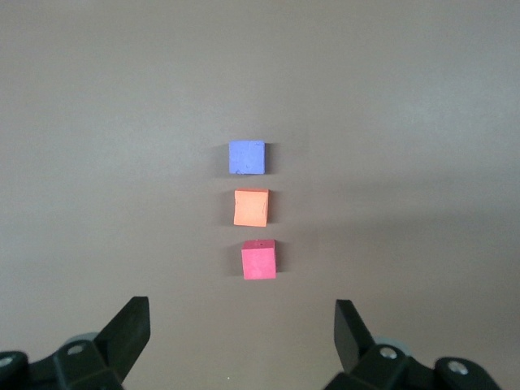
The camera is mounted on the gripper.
1. How far to go forward till I'm level with the pinkish-red cube at (x=258, y=257) (inches)?
16.2 in ahead.
2. Is the gripper pointing at the orange block tightly enough, meaning within 0.34 in?
Nope.
3. How far apart sideways are the gripper tips and the pinkish-red cube at (x=258, y=257), and in what direction (inches)?
I'd say 0.1 in right.
4. Please tell me the depth of the purple-blue cube at (x=246, y=153) as seen from the camera. (Unit: inches)
The camera is 22.0 in from the purple-blue cube at (x=246, y=153).
